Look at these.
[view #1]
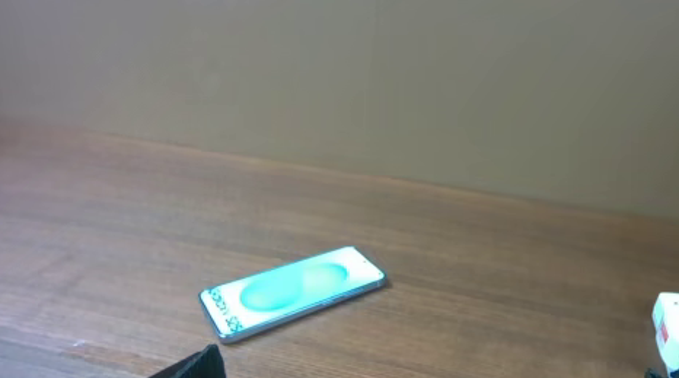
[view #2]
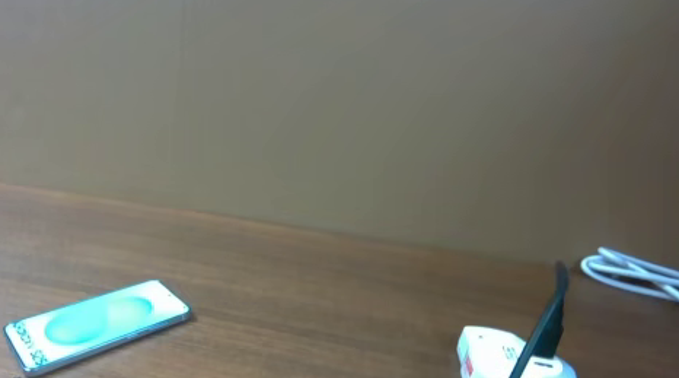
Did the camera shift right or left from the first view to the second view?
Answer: right
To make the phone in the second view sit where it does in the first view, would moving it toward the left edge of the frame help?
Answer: no
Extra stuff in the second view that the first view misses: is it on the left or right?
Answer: right
